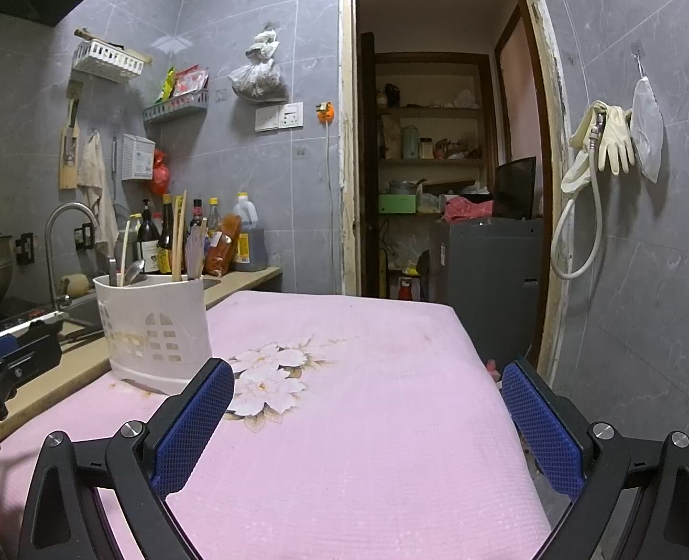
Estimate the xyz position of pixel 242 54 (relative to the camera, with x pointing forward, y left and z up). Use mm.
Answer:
(898, 379, 792)

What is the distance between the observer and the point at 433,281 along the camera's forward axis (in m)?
1.612

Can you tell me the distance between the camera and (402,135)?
2.029 m

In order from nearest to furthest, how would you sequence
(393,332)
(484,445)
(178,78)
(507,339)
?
(484,445) < (393,332) < (178,78) < (507,339)

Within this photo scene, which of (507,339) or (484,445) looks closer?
(484,445)

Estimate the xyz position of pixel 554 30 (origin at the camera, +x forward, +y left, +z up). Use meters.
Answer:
(0.661, -0.696, 0.843)

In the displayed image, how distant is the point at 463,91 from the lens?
1836 millimetres

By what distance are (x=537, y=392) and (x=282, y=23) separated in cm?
123.8

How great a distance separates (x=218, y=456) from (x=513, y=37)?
2.101 meters

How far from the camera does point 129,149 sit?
2.727ft

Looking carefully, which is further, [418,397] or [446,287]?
[446,287]

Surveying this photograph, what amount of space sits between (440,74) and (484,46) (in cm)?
40.3

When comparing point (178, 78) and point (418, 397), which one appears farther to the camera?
point (178, 78)

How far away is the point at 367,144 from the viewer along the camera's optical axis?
1.738 metres

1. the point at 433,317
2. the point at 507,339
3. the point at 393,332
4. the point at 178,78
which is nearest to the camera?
the point at 393,332

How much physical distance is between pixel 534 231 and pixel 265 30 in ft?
4.372

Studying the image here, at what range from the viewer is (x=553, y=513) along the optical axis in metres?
0.638

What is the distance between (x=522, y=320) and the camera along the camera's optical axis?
126.2 cm

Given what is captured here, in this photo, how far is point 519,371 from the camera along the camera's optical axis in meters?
0.092

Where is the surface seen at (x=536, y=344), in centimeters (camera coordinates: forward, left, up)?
(102.0, -70.4, -24.6)

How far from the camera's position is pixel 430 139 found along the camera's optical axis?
2020mm

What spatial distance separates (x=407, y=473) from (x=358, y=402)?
0.355 ft

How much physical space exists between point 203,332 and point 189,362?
35mm
